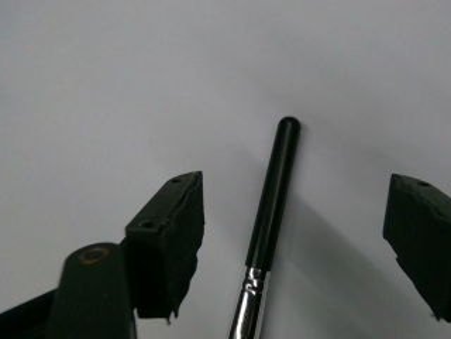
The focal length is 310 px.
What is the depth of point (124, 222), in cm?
15.8
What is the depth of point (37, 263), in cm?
15.8
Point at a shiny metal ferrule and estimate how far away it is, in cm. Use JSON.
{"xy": [243, 319], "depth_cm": 13.1}
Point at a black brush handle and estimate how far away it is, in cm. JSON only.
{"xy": [265, 230], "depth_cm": 13.9}
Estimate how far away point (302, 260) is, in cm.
14.2
